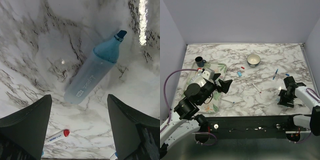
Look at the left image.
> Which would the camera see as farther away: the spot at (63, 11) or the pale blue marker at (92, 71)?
the pale blue marker at (92, 71)
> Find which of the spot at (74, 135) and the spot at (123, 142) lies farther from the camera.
the spot at (74, 135)
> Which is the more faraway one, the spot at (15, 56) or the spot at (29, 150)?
the spot at (15, 56)
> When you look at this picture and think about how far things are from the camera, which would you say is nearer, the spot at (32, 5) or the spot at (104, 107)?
the spot at (32, 5)
